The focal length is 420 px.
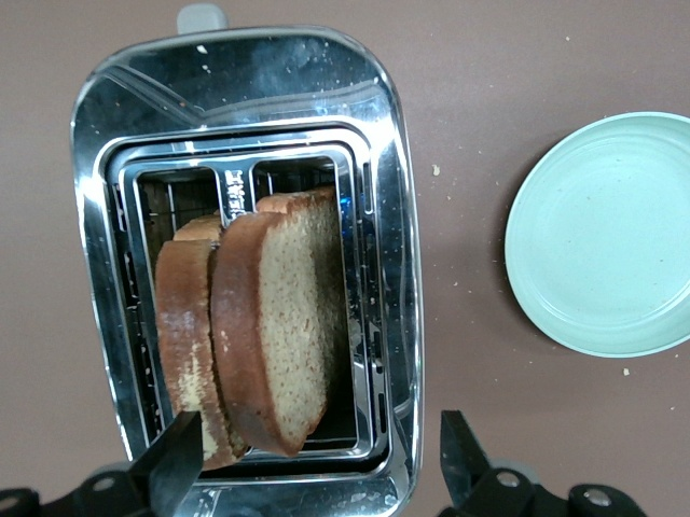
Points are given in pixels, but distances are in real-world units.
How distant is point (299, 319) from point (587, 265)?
0.952ft

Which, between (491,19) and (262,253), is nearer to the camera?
(262,253)

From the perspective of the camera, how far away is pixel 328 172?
195mm

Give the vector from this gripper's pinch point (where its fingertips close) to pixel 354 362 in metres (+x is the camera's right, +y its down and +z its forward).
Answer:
(0.013, -0.016, 0.031)

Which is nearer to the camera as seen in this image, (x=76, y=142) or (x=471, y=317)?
(x=76, y=142)

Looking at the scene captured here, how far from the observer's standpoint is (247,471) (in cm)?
20.4

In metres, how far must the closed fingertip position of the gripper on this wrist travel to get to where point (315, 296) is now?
0.052

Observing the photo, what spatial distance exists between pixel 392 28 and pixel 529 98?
0.125 m

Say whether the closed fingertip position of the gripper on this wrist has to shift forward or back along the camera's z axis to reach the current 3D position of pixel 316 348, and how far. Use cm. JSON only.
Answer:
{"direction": "forward", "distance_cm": 2.3}

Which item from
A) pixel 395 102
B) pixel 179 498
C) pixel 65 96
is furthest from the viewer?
pixel 65 96

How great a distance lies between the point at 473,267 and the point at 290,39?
256 millimetres

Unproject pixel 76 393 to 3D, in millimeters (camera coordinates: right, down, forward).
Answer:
(-265, 127, 403)

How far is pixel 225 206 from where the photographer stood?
18.3cm

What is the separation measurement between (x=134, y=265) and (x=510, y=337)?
1.029 feet

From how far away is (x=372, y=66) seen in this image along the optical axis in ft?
0.559

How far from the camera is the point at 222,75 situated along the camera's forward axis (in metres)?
0.171

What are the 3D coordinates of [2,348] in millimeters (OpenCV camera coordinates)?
(-331, 82, 397)

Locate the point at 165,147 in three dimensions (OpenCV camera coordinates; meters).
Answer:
(-0.079, -0.050, 0.178)

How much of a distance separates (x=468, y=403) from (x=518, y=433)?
0.188 ft

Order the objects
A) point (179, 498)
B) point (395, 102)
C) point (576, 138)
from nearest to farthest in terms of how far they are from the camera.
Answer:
point (179, 498), point (395, 102), point (576, 138)

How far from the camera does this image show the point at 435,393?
38.9 centimetres

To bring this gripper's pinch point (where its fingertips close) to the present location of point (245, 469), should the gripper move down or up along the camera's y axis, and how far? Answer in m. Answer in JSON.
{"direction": "down", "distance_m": 0.039}

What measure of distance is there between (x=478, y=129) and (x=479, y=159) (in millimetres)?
24

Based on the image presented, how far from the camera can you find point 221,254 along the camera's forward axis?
0.525ft

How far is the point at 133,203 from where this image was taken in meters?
0.185

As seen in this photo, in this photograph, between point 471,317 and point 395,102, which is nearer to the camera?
point 395,102

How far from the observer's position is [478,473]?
0.113 metres
